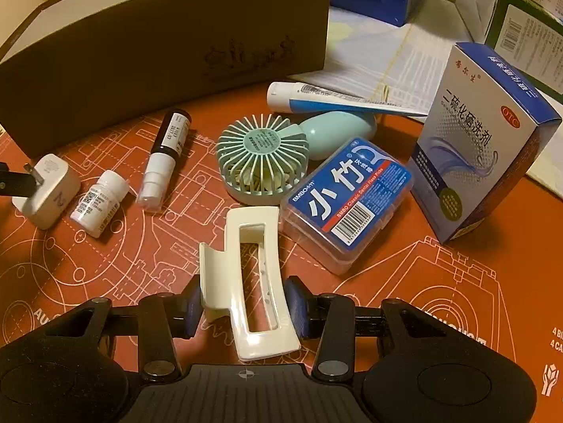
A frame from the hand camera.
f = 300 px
Pushing it away from the image centre, which direction does the upright blue-white carton seen at <485, 143> go: left or right?
Right.
Looking from the camera, where would a wedge on the dark spray bottle seen at <167, 159> stop it from drifting sideways into the mint hand fan seen at <263, 159>, left or right?
Right.
If the robot exchanged the positions of the mint hand fan seen at <263, 159> and the small white pill bottle seen at <100, 203>, would the mint hand fan seen at <263, 159> appear on the left or right of the small white pill bottle seen at <100, 203>?
Left.
